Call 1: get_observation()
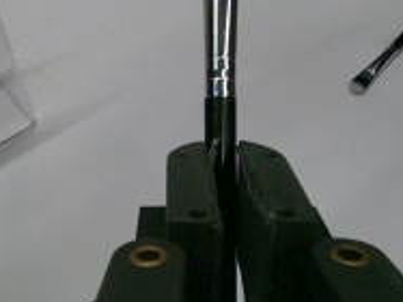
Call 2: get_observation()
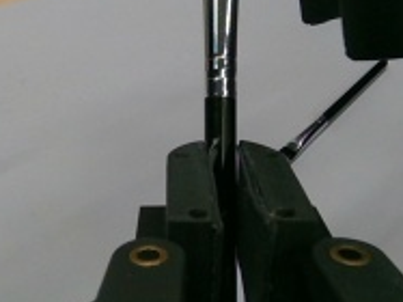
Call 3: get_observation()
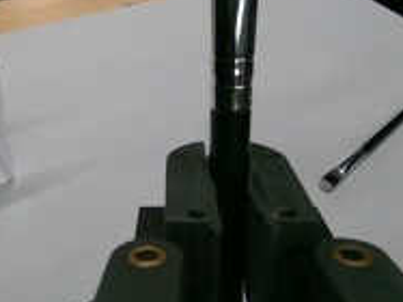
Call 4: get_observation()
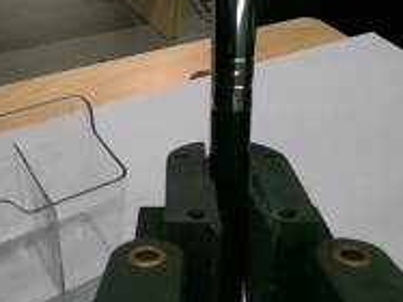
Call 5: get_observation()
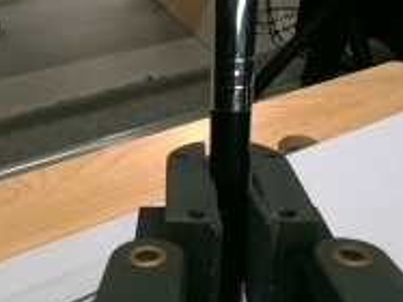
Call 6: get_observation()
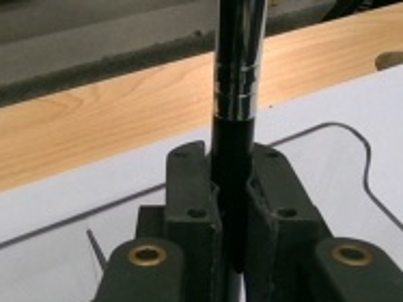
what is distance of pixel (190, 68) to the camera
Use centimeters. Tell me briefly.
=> The scene depth at pixel (190, 68) is 37.1 centimetres.
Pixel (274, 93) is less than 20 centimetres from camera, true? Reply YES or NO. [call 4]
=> NO
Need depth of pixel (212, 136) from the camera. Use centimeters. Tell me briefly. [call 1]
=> The camera is separated from pixel (212, 136) by 9.1 centimetres.
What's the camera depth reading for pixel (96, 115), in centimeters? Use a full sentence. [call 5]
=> Seen from the camera, pixel (96, 115) lies at a depth of 143.4 centimetres.
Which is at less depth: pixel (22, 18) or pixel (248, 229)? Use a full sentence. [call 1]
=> Of the two, pixel (22, 18) and pixel (248, 229), the one nearest the camera is pixel (248, 229).
